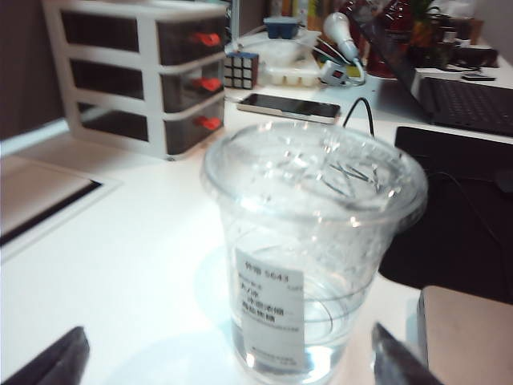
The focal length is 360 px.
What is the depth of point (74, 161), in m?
0.406
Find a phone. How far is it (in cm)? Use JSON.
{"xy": [292, 107], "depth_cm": 60.7}
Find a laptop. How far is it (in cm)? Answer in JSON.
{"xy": [469, 337], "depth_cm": 20.4}
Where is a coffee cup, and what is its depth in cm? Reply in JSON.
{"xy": [313, 241], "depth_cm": 12.8}
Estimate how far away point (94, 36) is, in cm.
38.9
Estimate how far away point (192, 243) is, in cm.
29.6
